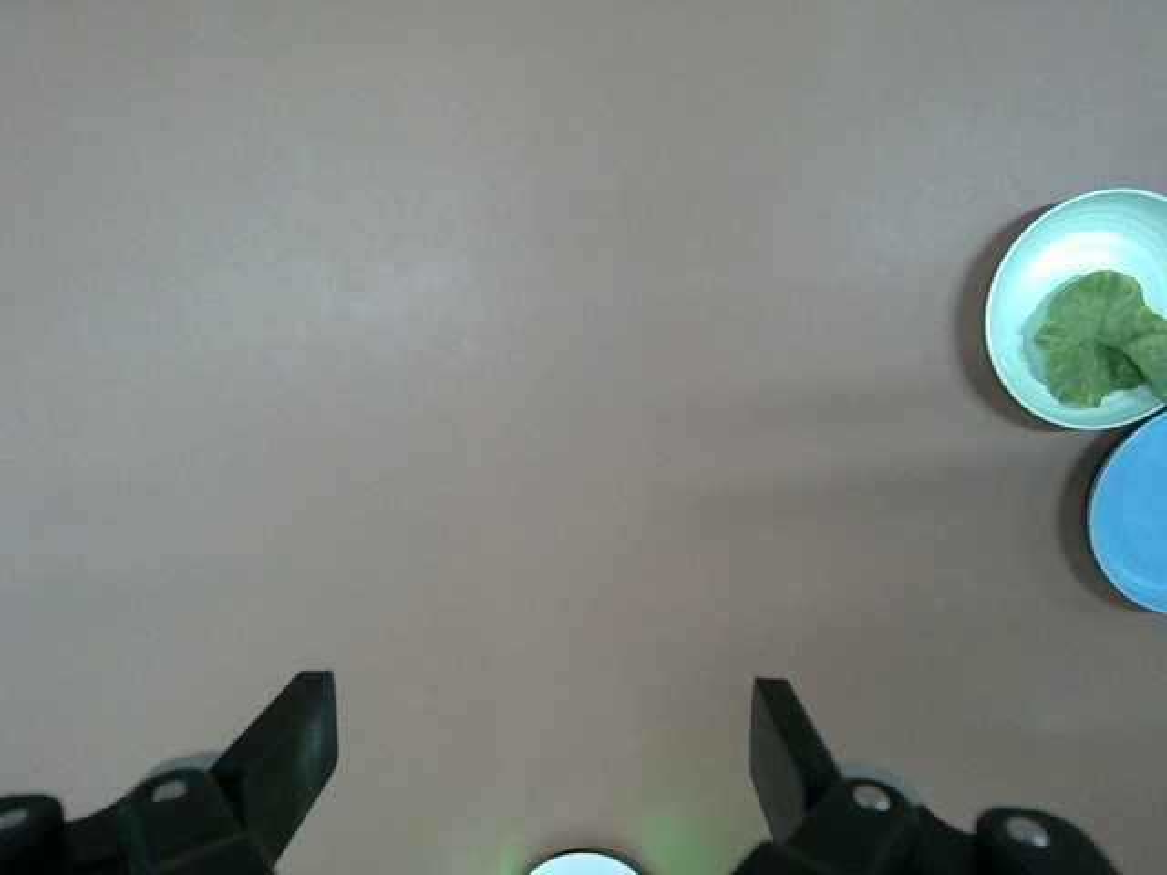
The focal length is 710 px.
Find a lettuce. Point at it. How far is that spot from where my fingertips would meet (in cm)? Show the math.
Where the fingertips would meet: at (544, 712), depth ≈ 16.4 cm
Lettuce: at (1094, 338), depth ≈ 59.4 cm
Ahead = object depth - fingertip depth = 59.4 - 16.4 = 43.0 cm
Right of the fingertips ≈ 43.9 cm
Down from the fingertips ≈ -15.3 cm
Total distance = √(ahead² + right² + down²) = √(43.0² + 43.9² + (-15.3)²) = 63.3 cm
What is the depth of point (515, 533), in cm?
64.3
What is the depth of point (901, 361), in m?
0.613
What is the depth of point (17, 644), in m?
0.667
